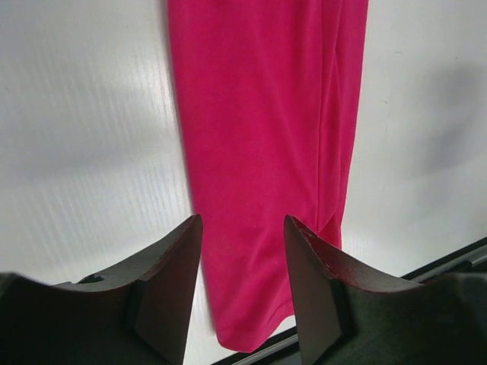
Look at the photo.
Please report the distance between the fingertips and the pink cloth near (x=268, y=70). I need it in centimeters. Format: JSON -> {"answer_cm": 11.2}
